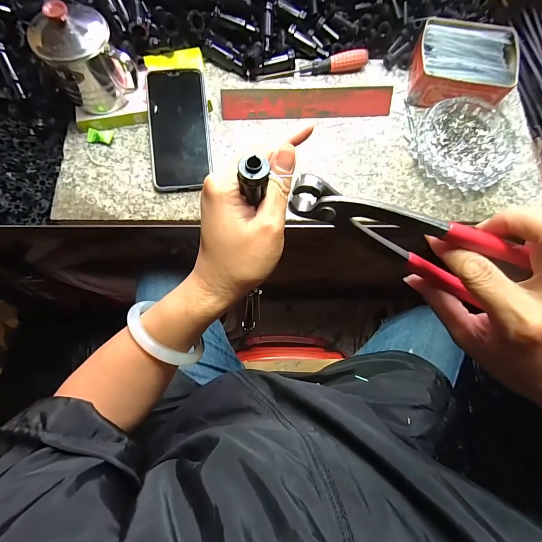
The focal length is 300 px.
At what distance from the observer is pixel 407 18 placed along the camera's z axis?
1.426 feet

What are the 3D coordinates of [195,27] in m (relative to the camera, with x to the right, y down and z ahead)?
(-0.103, -0.332, 0.408)

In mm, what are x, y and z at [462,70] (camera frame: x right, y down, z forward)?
(248, -260, 387)

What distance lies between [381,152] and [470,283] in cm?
29.1

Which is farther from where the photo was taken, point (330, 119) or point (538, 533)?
point (330, 119)

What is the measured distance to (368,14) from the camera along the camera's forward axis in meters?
0.426

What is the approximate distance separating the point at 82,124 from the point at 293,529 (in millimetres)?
490

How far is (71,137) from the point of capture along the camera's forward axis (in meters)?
0.412

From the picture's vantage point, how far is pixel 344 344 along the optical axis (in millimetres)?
1104

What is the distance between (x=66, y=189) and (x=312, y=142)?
331 mm

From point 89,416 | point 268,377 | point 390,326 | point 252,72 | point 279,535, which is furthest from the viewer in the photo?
point 390,326

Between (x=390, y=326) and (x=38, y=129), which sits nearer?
(x=38, y=129)

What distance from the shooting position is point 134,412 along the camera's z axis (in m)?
0.245

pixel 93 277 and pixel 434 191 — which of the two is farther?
pixel 93 277

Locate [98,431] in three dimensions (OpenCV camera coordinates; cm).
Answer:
(-13.1, 12.2, 22.8)

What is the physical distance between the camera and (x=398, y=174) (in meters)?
0.400

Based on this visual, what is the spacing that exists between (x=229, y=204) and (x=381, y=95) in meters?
0.348

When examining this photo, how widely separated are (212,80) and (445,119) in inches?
13.01

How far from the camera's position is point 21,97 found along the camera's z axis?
14.98 inches

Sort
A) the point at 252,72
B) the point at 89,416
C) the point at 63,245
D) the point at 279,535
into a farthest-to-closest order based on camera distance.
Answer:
the point at 63,245 > the point at 252,72 > the point at 89,416 > the point at 279,535

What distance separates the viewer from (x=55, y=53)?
344 millimetres

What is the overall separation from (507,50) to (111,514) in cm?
66.9

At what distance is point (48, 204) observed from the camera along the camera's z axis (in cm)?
39.1
